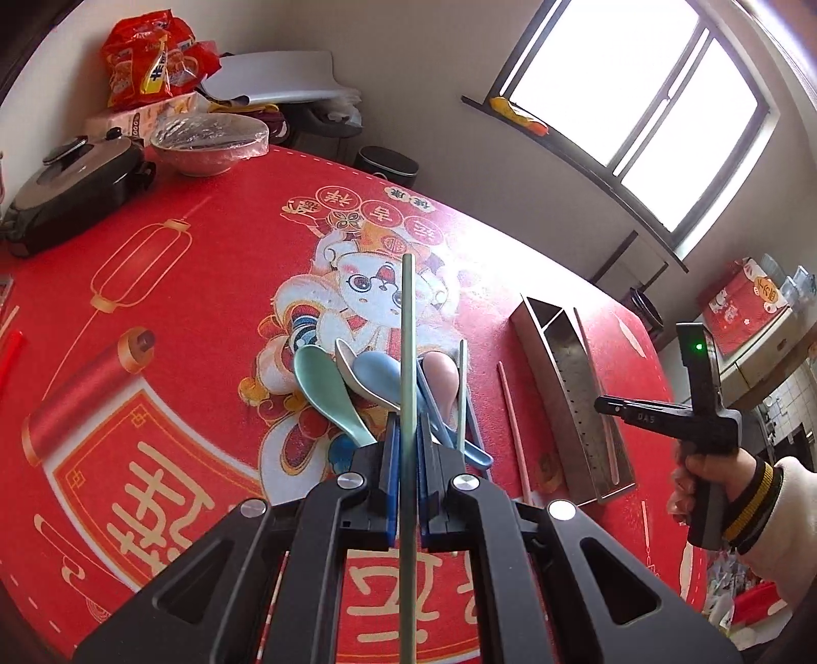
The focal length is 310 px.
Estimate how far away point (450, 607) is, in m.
0.171
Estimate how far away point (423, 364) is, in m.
0.302
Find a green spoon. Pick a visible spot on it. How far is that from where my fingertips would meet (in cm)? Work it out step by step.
Where the fingertips would meet: at (405, 421), depth ≈ 13.1 cm
Green spoon: at (319, 379), depth ≈ 23.8 cm
Ahead = object depth − fingertip depth = 23.8 − 13.1 = 10.7 cm
Right of the fingertips ≈ -6.8 cm
Down from the fingertips ≈ -0.4 cm
Total distance = √(ahead² + right² + down²) = √(10.7² + (-6.8)² + (-0.4)²) = 12.7 cm
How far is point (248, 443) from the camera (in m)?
0.199
